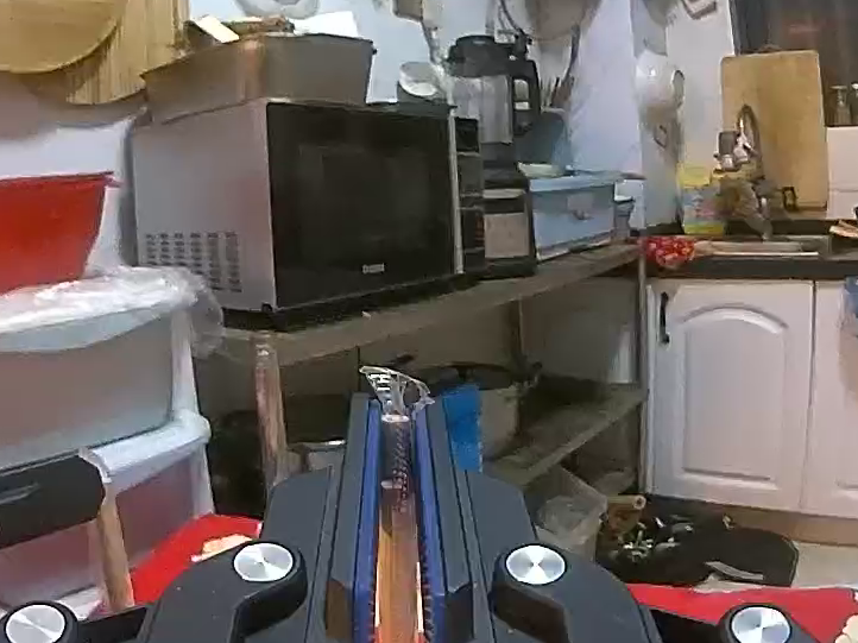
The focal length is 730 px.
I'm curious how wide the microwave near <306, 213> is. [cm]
The breadth of the microwave near <306, 213> is about 27.7 cm.
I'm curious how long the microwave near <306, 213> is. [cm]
Measured end to end, the microwave near <306, 213> is approximately 50.3 cm.
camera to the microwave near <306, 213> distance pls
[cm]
Looking through the camera, the microwave near <306, 213> is about 91.7 cm away.
